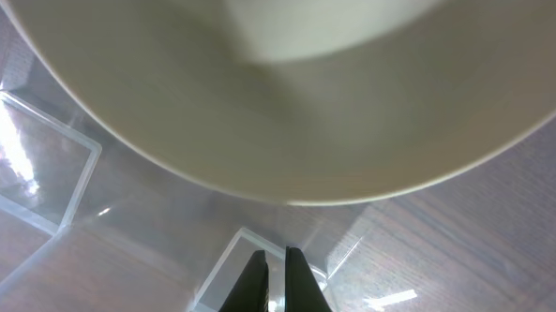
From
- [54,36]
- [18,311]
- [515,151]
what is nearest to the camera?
[54,36]

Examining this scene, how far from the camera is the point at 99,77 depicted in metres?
0.103

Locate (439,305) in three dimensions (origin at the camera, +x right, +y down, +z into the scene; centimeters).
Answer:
(11.2, 10.4, 21.3)

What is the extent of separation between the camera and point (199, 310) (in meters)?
0.224

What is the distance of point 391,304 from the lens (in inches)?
8.45

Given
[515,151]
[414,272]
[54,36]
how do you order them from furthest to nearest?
[414,272] → [515,151] → [54,36]

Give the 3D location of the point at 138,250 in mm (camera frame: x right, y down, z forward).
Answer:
(-100, 67, 213)

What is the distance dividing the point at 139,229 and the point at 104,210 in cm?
2.7

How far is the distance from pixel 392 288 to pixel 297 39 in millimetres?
175

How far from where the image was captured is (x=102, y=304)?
0.227 metres

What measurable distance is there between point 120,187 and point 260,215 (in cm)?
9.6

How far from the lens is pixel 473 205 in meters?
0.193

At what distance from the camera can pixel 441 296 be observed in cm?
21.1

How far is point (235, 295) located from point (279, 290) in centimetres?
15.7

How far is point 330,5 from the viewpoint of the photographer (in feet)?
0.489

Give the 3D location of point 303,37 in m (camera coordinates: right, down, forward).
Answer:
(0.013, -0.060, 0.152)

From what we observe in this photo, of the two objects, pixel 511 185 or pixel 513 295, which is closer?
pixel 511 185

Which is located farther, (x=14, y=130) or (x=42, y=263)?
(x=42, y=263)

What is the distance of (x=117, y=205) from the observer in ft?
0.670

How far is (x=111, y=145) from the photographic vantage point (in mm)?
193

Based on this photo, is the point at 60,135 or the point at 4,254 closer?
the point at 60,135

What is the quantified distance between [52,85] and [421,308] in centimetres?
28.6

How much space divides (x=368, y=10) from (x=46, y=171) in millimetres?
222
